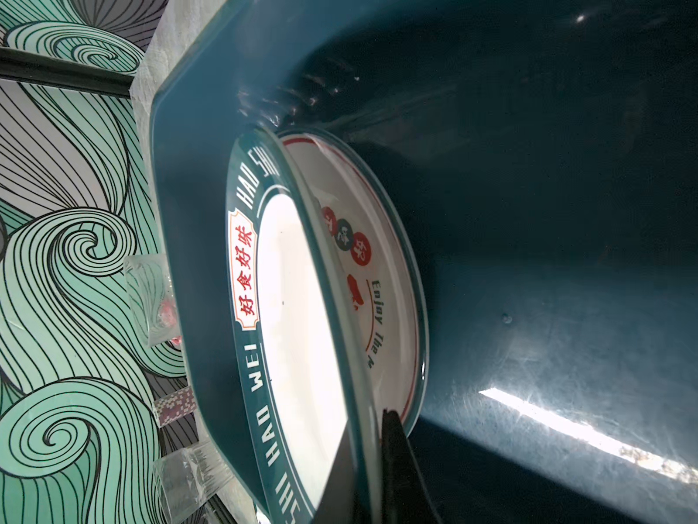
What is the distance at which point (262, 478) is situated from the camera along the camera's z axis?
0.661ft

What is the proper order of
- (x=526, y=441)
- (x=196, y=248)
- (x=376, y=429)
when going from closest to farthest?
(x=376, y=429)
(x=526, y=441)
(x=196, y=248)

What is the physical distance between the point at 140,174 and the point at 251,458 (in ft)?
1.919

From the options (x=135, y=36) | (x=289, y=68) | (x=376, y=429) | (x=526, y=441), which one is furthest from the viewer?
(x=135, y=36)

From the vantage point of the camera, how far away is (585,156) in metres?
0.095

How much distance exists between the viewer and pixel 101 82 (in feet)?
1.806

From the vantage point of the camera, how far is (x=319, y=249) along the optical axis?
70 mm

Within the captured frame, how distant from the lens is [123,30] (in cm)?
45.0

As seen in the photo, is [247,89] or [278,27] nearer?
[278,27]

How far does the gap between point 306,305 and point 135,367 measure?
61.7cm

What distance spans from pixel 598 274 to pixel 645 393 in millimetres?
41

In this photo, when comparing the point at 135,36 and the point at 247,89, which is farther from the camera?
the point at 135,36

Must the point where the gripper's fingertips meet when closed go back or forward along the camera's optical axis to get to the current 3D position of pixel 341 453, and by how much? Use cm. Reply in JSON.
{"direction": "back", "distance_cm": 2.1}

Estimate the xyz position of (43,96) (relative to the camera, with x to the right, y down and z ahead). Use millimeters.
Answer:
(-497, -253, 521)

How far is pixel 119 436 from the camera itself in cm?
59.4

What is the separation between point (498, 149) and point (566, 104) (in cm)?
2.6

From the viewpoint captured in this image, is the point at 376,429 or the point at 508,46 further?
the point at 508,46

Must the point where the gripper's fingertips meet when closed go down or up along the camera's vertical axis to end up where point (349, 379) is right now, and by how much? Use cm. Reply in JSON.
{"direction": "up", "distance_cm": 2.5}

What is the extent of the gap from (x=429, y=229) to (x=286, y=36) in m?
0.101

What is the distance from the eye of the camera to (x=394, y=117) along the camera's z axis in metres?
0.149

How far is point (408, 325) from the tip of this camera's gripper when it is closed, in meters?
0.050

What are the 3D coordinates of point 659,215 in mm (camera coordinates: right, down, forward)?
(97, -14, 84)

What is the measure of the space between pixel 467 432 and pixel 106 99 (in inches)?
29.50

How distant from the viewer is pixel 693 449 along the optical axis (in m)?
0.087

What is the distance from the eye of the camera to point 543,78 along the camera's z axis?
9.9 centimetres

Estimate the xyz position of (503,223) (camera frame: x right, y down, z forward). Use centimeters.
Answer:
(6.5, -1.5, 11.9)

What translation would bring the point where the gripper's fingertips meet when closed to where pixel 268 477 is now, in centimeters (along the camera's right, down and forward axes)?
(-5.7, 8.0, 10.1)
